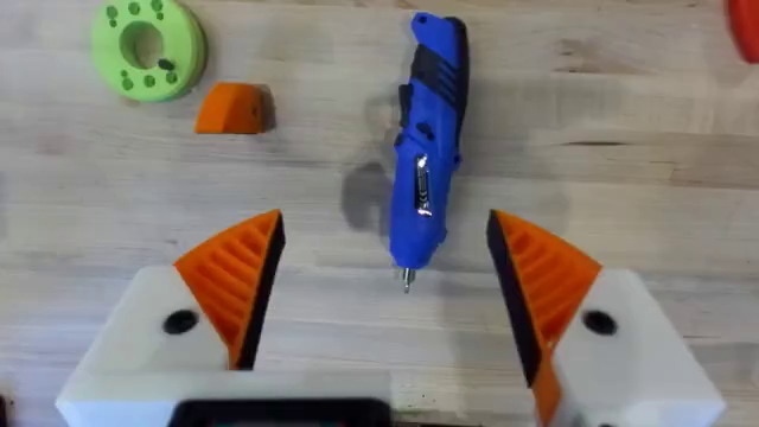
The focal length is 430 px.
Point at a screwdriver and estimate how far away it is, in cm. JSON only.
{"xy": [428, 141], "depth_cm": 33.8}
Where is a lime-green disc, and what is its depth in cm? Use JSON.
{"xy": [150, 48], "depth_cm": 37.0}
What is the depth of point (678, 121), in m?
0.368
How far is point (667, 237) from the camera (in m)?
0.386
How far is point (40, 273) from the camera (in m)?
0.412
